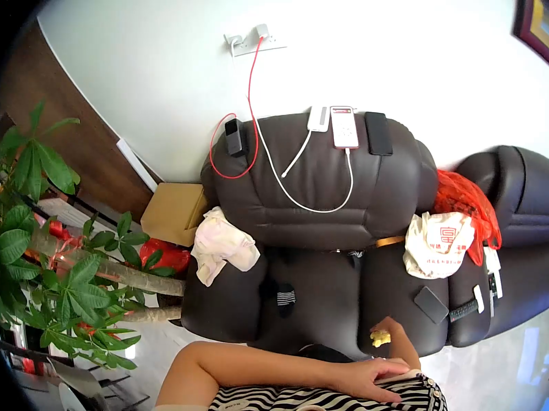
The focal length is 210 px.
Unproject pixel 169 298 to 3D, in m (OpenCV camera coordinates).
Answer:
(-0.684, 0.579, 1.129)

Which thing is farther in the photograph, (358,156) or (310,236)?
(310,236)

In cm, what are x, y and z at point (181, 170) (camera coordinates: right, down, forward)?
(-66.2, -25.3, 138.4)

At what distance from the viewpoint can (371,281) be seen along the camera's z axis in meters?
0.803

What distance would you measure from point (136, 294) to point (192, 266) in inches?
12.58

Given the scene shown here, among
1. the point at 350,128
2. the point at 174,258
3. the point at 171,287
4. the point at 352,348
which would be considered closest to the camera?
the point at 350,128

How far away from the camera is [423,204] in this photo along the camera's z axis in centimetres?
64.9

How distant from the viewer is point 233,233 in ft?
2.816

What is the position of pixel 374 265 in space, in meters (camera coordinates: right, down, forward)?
(0.443, 0.270, 0.842)

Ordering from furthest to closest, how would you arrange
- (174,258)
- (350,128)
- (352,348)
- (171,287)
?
(174,258)
(171,287)
(352,348)
(350,128)

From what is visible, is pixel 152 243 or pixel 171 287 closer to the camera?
pixel 171 287

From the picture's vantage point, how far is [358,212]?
0.733 metres

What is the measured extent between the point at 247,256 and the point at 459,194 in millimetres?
935

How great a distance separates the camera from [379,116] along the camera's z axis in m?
0.584

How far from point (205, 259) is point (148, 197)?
0.576 metres

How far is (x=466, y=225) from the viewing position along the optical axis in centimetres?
55.5

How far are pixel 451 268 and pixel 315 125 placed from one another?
729 millimetres

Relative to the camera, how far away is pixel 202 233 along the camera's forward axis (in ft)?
2.788

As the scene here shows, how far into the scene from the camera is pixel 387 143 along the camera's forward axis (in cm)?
57.0

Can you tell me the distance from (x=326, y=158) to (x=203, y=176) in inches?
21.08

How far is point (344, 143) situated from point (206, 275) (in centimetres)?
74.2

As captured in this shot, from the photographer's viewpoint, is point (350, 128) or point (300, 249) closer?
point (350, 128)

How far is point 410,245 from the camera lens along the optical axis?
64.5 centimetres
